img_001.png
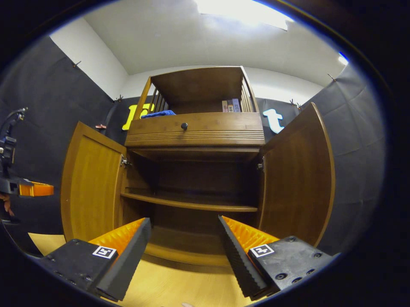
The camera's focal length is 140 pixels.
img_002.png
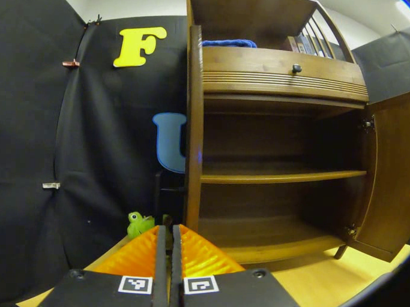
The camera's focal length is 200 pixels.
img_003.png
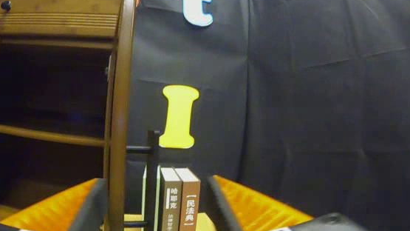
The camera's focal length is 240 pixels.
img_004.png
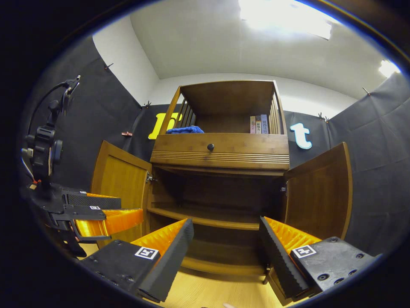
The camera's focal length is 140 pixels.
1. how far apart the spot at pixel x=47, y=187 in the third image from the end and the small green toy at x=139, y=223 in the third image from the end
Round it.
54 cm
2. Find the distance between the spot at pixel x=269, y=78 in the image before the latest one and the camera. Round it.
105 cm
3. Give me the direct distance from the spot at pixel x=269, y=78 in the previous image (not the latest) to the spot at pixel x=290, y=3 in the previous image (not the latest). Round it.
40 cm
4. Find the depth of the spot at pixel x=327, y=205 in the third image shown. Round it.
72 cm
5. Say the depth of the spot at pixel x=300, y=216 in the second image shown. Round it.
85 cm
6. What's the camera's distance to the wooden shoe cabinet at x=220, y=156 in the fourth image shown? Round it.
49 cm
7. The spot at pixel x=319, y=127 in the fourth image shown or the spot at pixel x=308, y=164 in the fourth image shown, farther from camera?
The spot at pixel x=319, y=127 in the fourth image shown
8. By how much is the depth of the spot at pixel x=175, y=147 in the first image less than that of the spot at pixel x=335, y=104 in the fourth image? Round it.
86 cm
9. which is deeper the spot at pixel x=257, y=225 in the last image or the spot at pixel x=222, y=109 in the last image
The spot at pixel x=222, y=109 in the last image
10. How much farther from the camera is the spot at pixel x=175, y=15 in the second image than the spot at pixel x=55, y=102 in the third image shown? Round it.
26 cm
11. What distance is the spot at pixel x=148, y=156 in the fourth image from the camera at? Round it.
108 cm
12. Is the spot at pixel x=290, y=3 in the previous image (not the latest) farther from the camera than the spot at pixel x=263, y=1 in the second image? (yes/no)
Yes
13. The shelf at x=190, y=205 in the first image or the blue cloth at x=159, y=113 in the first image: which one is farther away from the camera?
The blue cloth
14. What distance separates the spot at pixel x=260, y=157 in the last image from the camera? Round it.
44 cm
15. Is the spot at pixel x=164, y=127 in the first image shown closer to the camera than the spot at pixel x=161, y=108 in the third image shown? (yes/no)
Yes
